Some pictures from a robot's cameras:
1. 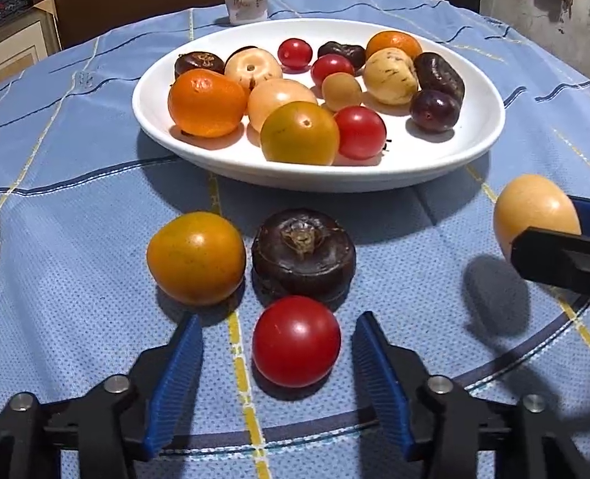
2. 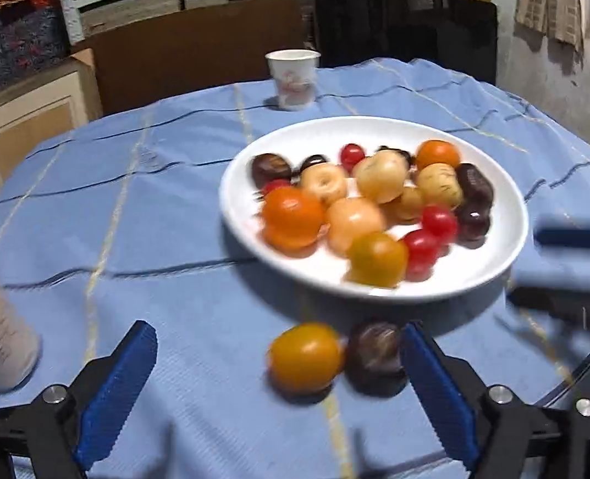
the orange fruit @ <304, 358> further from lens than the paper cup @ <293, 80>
no
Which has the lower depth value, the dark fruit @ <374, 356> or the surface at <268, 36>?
the dark fruit @ <374, 356>
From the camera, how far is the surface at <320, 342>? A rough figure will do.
roughly 7 in
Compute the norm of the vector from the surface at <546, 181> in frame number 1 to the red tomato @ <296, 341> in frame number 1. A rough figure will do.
roughly 4 in
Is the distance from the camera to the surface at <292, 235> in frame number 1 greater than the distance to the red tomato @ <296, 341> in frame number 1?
yes
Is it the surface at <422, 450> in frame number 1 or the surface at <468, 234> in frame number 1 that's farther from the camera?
the surface at <468, 234> in frame number 1
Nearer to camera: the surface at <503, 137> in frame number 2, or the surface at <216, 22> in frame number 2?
the surface at <503, 137> in frame number 2
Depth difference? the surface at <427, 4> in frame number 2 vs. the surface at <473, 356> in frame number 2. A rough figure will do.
roughly 36 in
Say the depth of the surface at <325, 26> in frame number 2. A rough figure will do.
roughly 43 in
